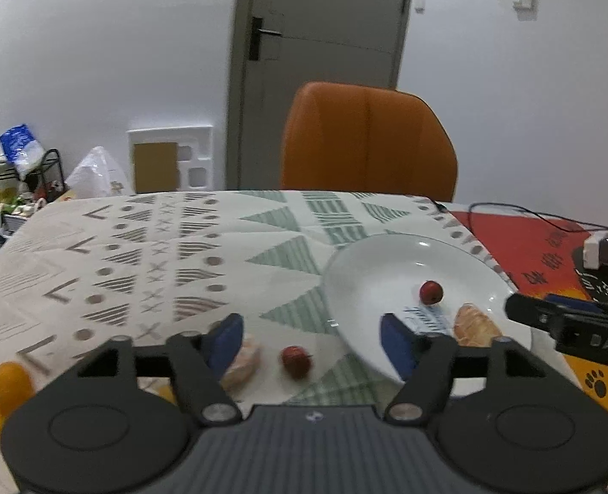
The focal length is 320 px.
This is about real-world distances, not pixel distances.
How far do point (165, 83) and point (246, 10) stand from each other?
21.15 inches

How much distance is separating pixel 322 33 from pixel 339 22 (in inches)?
4.27

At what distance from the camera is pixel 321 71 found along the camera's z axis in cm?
144.6

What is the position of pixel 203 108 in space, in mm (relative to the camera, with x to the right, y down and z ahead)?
(-512, -699, 1445)

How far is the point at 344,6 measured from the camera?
125.6cm

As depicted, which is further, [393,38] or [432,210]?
[393,38]

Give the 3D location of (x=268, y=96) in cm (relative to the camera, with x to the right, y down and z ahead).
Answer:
(-18.4, -76.1, 147.8)

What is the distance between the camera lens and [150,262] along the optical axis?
0.320 meters

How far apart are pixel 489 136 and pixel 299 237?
0.970 meters

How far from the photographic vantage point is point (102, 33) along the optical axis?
107.9cm

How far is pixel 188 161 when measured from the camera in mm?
1552

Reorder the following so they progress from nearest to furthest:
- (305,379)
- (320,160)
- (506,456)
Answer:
(506,456) → (305,379) → (320,160)

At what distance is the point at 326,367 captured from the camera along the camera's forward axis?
0.784 feet

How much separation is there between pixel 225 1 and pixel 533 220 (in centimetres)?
154.2

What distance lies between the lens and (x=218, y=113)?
1479 mm

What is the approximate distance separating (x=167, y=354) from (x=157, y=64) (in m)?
1.650

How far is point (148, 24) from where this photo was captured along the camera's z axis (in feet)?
3.698

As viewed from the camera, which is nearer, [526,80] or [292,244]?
[292,244]

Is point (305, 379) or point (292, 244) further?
point (292, 244)

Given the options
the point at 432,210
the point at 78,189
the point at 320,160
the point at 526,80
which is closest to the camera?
the point at 432,210

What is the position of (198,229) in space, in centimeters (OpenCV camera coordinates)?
(-13.0, -2.2, 37.8)

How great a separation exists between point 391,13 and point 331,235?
5.186 ft

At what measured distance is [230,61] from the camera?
1.338 m
